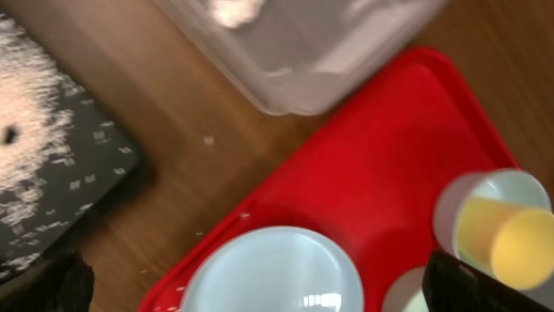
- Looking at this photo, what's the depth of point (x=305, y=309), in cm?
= 37.0
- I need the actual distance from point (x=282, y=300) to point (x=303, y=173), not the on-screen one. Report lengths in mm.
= 134
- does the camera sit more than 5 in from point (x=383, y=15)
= yes
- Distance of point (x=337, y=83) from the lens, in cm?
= 23.6
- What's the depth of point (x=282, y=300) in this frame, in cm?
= 36.2
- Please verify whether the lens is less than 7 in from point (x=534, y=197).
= no
